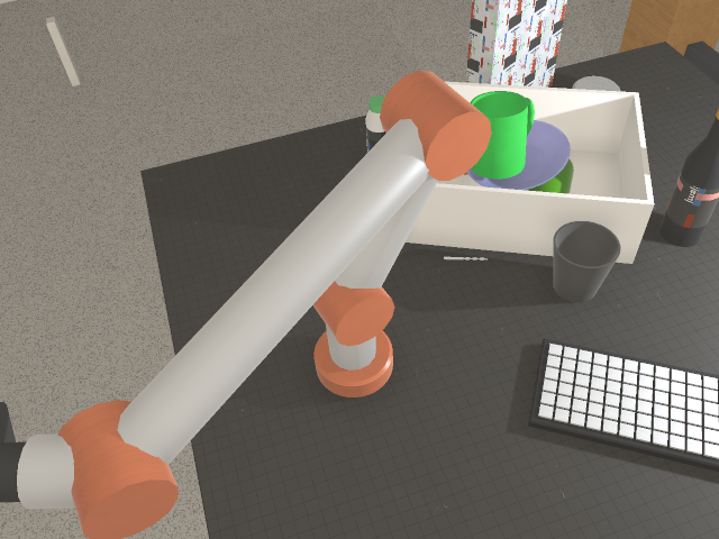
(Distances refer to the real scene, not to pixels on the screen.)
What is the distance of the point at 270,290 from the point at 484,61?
69.2 centimetres

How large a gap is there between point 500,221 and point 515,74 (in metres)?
0.34

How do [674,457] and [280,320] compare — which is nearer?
[280,320]

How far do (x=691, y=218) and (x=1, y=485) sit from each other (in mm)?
915

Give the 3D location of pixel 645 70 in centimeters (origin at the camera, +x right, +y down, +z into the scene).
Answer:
(55.6, -38.8, 134.1)

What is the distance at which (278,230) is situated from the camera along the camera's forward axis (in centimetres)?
110.4

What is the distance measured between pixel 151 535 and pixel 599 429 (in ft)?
3.85

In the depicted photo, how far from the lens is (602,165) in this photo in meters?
1.16

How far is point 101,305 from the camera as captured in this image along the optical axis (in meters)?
2.07

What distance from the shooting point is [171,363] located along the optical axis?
59.9cm

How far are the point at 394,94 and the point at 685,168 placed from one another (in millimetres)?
496

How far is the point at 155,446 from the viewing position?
571 millimetres

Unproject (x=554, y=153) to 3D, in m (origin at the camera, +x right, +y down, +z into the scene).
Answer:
(0.292, -0.174, 1.035)

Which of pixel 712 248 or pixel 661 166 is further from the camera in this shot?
pixel 661 166

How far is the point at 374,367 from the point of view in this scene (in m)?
0.88

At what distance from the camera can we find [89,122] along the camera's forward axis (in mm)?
2686

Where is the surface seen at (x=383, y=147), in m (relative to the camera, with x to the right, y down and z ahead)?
(0.023, -0.117, 0.663)

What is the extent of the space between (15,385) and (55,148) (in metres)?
1.06

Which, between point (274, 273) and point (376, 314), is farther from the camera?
point (376, 314)

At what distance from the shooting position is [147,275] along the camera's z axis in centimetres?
214.0

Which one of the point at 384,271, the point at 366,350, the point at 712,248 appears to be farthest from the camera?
the point at 712,248

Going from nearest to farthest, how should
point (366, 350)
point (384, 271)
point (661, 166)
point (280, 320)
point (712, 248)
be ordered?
1. point (280, 320)
2. point (384, 271)
3. point (366, 350)
4. point (712, 248)
5. point (661, 166)

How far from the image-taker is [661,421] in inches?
32.70
